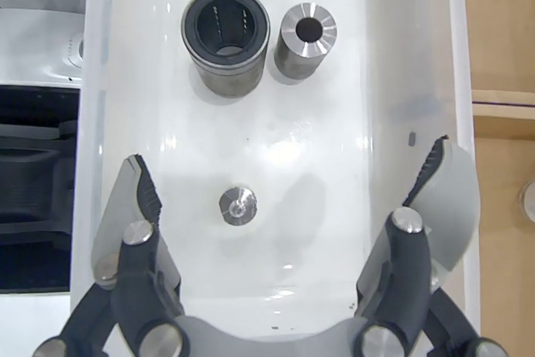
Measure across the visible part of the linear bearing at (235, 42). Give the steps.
Real size ≈ 4.9 cm
Endpoints: (182, 34), (266, 47)
Apparent size = sqrt((266 - 182)^2 + (47 - 34)^2) = 85 px
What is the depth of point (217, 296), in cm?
22.6
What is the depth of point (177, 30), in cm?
23.6
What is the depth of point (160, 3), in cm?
23.6
